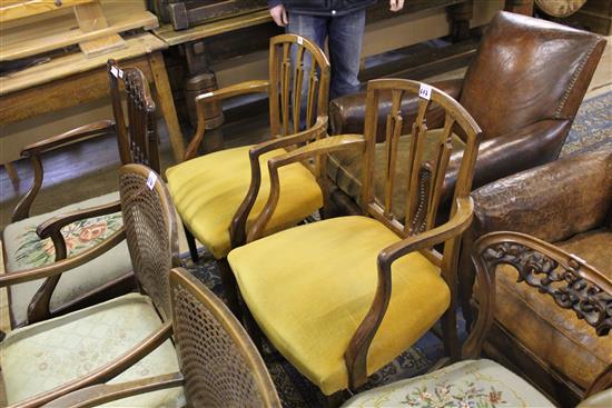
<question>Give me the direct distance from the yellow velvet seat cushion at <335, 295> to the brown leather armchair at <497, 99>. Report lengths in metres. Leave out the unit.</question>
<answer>0.93</answer>
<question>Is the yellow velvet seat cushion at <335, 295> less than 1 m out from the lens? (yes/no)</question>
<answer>no</answer>
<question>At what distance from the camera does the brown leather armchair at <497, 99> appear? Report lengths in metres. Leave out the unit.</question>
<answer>2.47</answer>
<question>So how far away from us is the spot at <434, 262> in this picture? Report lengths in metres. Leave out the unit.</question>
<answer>1.99</answer>
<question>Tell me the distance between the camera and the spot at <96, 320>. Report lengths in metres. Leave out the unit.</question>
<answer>1.99</answer>
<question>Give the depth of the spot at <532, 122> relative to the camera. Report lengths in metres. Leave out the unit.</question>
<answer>2.37</answer>
